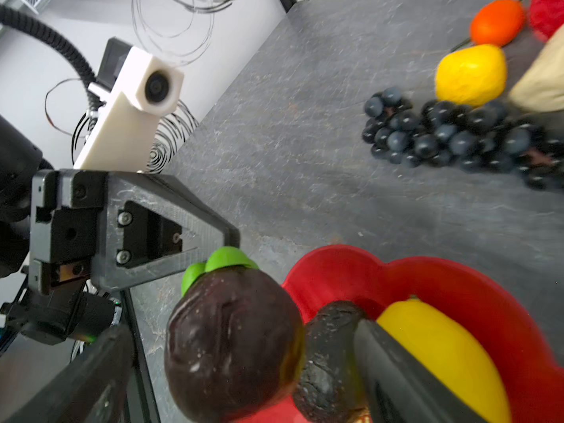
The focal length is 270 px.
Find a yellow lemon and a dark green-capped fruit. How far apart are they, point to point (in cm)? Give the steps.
Yellow lemon: pixel (470, 75), depth: about 24.3 cm
Dark green-capped fruit: pixel (233, 352), depth: about 9.3 cm
Difference across the image: about 25.9 cm
Depth difference = 24.3 - 9.3 = 15.0 cm
Distance = sqrt(difference across the image^2 + depth difference^2) = sqrt(25.9^2 + 15.0^2) = 29.9 cm
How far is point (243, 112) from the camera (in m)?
0.559
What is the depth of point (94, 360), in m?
0.075
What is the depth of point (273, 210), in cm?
36.4
